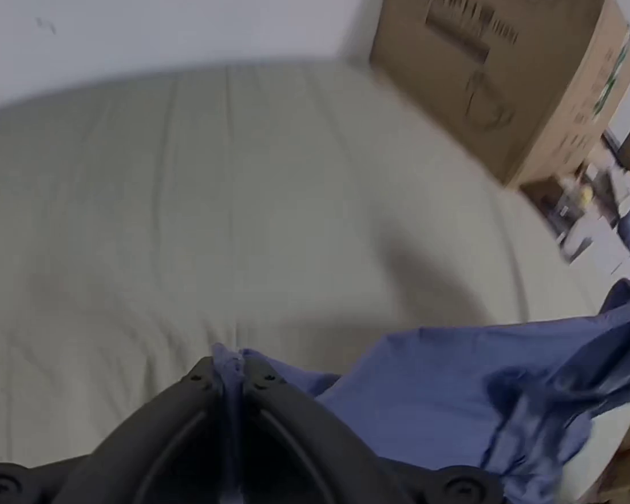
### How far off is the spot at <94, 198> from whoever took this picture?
I'd say 404 millimetres.

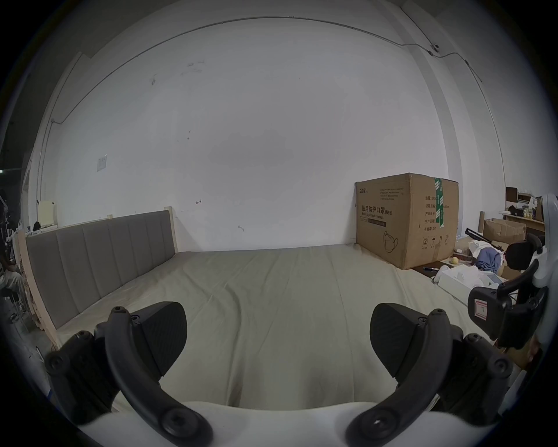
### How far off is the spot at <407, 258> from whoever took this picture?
I'd say 680 millimetres.

